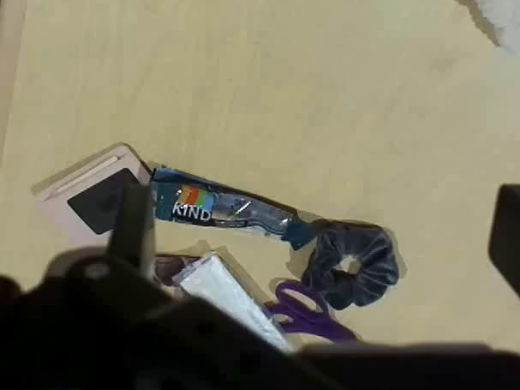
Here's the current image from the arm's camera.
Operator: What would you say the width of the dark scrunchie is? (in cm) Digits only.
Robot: 8.6
